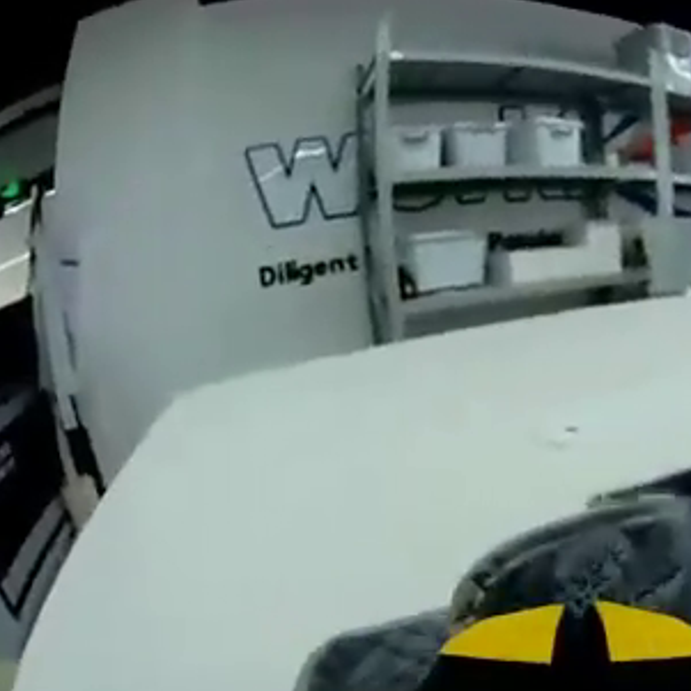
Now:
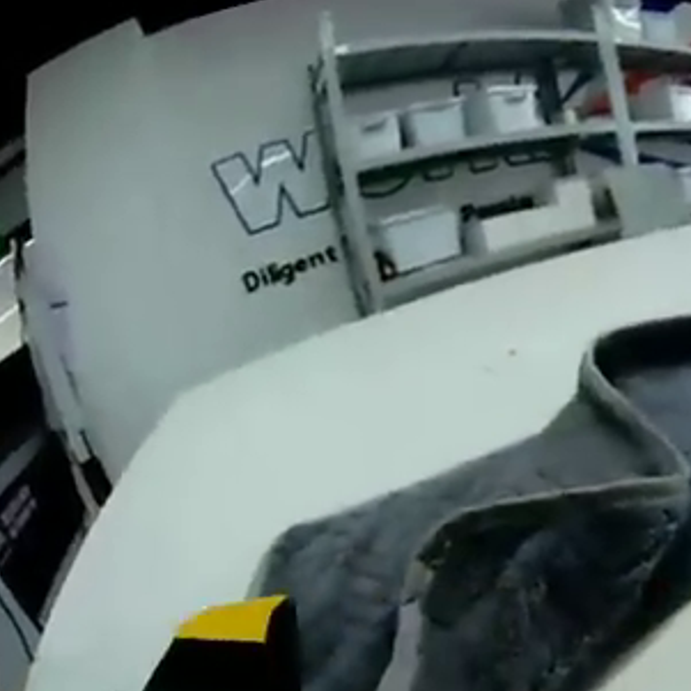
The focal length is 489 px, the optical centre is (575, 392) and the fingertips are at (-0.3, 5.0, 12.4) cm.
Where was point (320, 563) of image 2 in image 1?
[382, 690]
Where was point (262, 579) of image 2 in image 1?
out of view
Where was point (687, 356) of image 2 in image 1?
out of view
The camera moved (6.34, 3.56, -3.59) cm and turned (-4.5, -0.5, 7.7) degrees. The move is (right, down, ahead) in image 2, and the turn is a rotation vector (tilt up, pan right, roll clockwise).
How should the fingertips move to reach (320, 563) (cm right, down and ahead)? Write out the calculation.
In image 1: (382, 690)
Lens distortion: too large to triangulate
Depth ~ 20.8 cm
Right of the camera ~ -12.6 cm
Down from the camera ~ 8.5 cm
Offset = (right, down, depth) - fingertips = (-12.6, 8.5, 20.8) - (-0.3, 5.0, 12.4) = (-12.3, 3.5, 8.4) cm
Is that point where the fingertips would close? no
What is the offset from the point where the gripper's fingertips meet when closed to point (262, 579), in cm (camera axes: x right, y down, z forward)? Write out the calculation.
In image 1: out of view, so can't triangulate
Depth ~ 19.8 cm
Right of the camera ~ -15.9 cm
Down from the camera ~ 9.5 cm
Offset = (right, down, depth) - fingertips = (-15.9, 9.5, 19.8) - (-0.3, 5.0, 12.4) = (-15.6, 4.5, 7.4) cm
Is that point where the fingertips would close? no
